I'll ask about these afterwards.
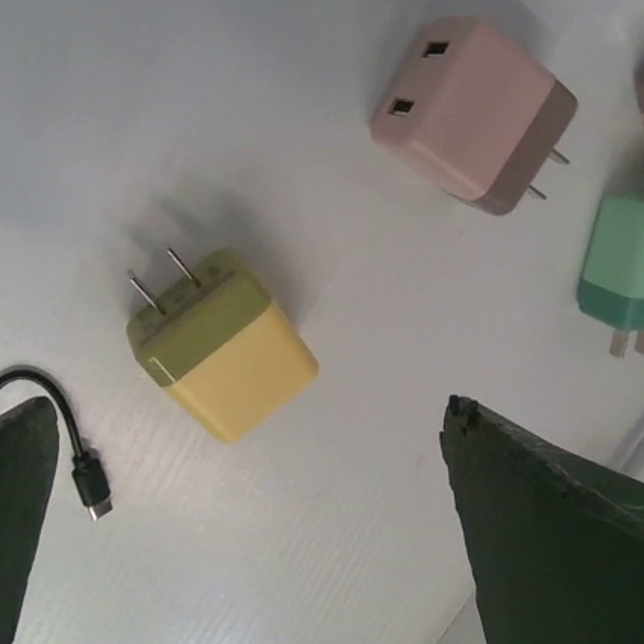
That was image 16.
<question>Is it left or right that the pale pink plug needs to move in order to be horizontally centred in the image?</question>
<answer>Left.</answer>
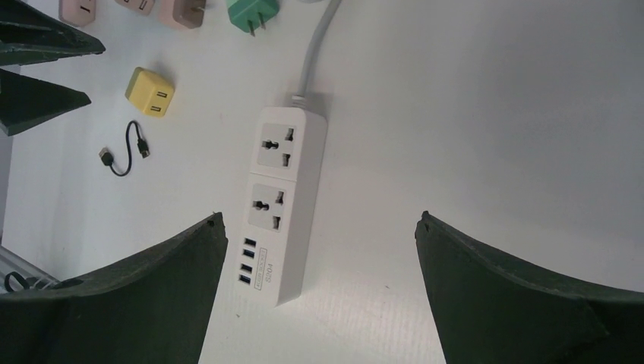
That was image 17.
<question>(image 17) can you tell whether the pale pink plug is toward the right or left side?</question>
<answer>Left.</answer>
